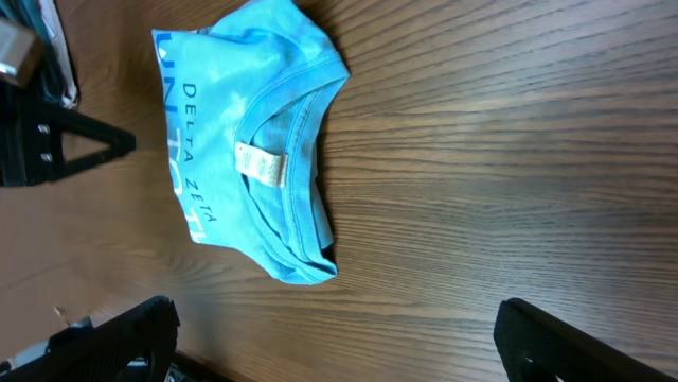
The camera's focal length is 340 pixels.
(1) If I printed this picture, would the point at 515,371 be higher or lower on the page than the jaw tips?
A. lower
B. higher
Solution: A
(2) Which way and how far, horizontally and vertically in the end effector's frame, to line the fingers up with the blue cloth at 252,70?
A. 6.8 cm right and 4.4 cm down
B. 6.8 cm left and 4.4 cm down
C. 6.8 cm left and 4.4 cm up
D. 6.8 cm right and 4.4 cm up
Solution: C
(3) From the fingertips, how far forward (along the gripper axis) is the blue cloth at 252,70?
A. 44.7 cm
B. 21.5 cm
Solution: B
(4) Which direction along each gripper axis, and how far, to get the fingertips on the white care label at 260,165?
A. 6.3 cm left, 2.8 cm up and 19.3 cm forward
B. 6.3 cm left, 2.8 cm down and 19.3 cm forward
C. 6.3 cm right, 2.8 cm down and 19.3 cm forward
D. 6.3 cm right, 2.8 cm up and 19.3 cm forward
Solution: B
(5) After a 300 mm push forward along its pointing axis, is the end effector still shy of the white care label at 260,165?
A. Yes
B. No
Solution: B
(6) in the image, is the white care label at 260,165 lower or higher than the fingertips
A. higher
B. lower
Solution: A
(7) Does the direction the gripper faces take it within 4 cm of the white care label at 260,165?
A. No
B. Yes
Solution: A
